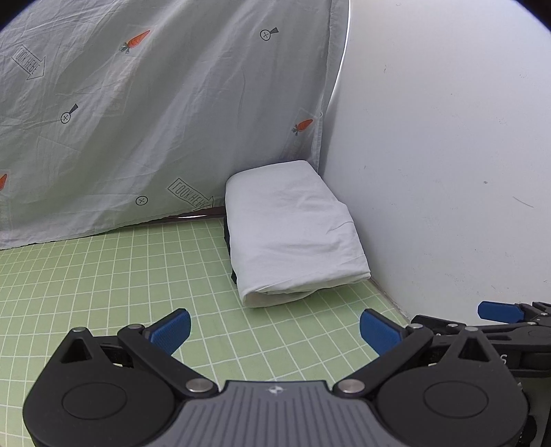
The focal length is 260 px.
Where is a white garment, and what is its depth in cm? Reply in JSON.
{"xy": [293, 238], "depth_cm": 45.1}
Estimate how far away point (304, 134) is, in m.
0.608
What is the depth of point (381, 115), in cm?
43.6
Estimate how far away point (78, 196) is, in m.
0.478
